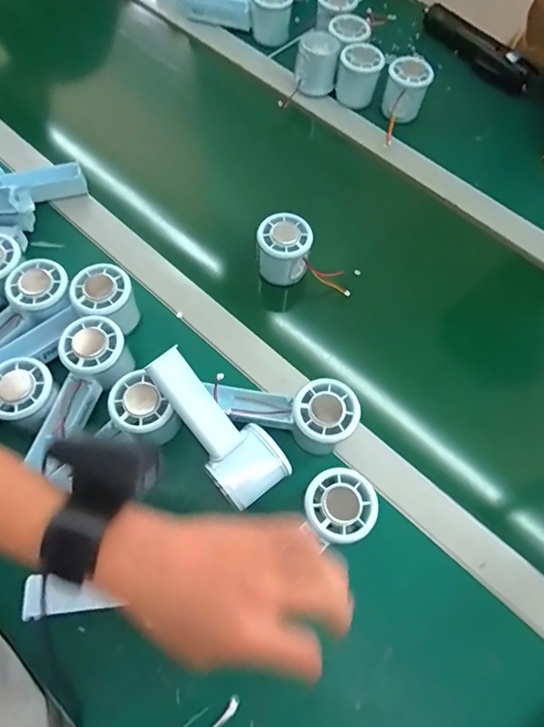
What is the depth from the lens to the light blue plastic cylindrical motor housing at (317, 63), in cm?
64.0
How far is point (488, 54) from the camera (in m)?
0.676
